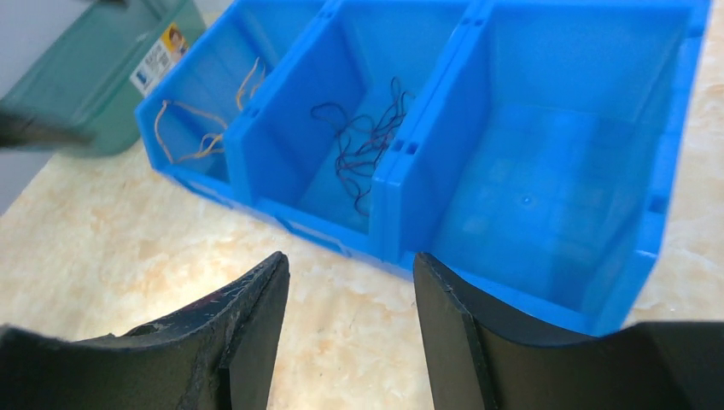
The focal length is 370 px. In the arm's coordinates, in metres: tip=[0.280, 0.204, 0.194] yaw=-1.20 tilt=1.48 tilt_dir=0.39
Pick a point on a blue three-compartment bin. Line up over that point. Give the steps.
Blue three-compartment bin: pixel (516, 97)
Going straight down, the gripper lands at: (422, 358)
Gap right in the image: about 0.125 m
Gap up in the image: about 0.236 m
Image right, in the arm's axes = (cos(yaw), sin(yaw)) = (cos(-1.20), sin(-1.20)) = (0.362, -0.932)
Image up, in the arm's axes = (-sin(yaw), cos(yaw)) = (0.932, 0.362)
Move = gap right * image right + gap up * image up = 0.125 * (0.362, -0.932) + 0.236 * (0.932, 0.362) = (0.265, -0.031) m
Goal = tip + move = (0.280, 0.204) + (0.265, -0.031) = (0.545, 0.173) m
Distance to move = sqrt(0.265^2 + (-0.031)^2) = 0.267 m
Lined up to begin with (within 0.02 m)? 0.267 >= 0.02, so no
